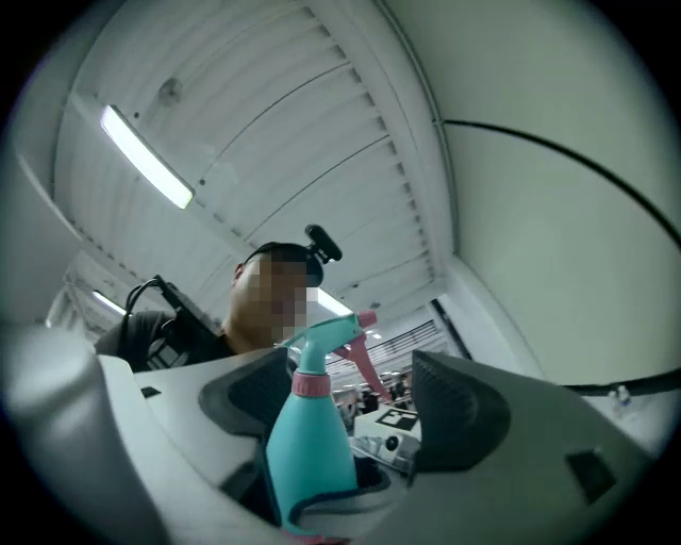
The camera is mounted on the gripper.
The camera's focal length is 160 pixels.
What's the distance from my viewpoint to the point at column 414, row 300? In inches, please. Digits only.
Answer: 124.5
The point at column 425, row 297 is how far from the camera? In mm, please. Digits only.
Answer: 3082
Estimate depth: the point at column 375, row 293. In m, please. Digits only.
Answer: 2.949
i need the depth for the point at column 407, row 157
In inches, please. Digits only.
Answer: 50.1
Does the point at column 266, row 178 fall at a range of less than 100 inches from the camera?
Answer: Yes
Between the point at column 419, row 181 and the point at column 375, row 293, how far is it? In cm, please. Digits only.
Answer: 203.9
